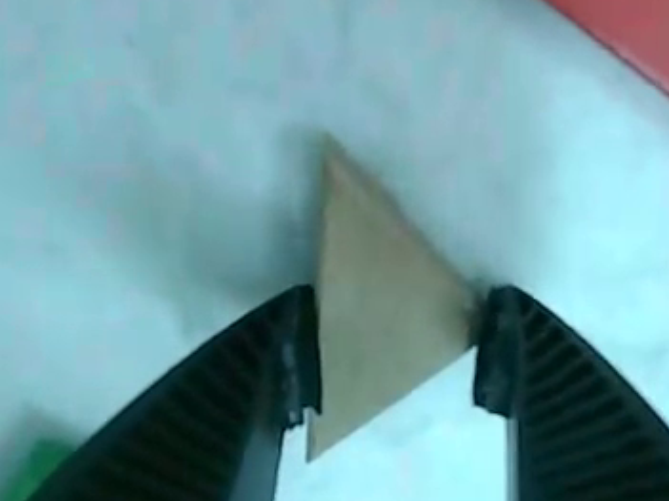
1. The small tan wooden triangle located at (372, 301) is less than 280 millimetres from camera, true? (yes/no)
yes
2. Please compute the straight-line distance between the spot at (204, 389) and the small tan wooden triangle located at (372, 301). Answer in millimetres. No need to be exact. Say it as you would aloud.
twenty-six millimetres
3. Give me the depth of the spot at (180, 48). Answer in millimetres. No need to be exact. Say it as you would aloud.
one hundred ten millimetres
